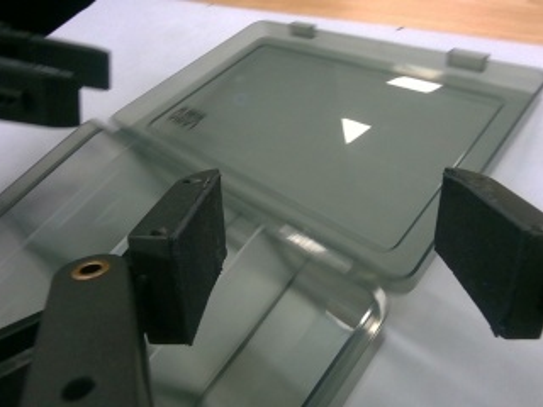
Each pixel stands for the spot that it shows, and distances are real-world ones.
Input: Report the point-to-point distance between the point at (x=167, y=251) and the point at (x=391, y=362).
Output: approximately 0.100 meters
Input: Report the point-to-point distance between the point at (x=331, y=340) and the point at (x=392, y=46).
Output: approximately 0.185 meters
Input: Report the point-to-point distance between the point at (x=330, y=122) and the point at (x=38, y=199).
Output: approximately 0.168 meters
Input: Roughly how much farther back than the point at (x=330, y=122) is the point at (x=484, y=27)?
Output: approximately 0.033 meters
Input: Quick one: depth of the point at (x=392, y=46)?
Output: approximately 0.229 meters
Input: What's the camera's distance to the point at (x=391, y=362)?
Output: approximately 0.131 meters
